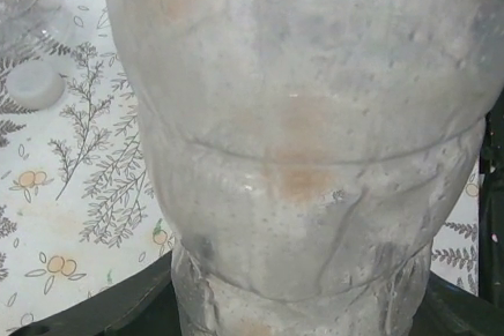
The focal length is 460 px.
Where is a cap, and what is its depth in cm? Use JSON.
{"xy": [35, 86], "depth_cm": 28.7}
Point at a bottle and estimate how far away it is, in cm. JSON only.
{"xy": [318, 60], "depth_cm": 5.6}
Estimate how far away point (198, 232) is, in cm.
7.6
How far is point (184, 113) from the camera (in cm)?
6.5
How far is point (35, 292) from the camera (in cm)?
24.3
